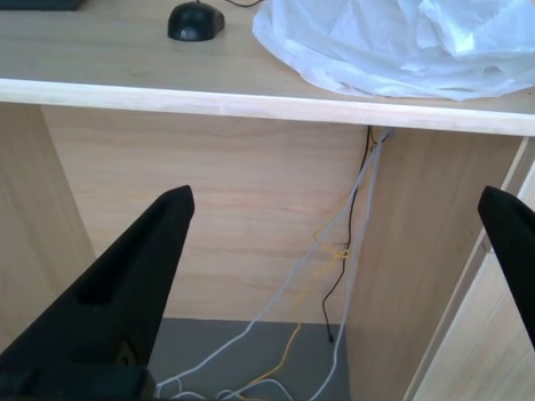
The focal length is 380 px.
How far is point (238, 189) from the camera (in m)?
0.91
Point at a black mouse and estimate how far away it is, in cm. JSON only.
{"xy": [196, 22], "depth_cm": 40.8}
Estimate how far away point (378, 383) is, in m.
0.79
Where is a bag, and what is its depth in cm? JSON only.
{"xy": [450, 49], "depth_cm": 24.1}
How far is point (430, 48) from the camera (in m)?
0.25
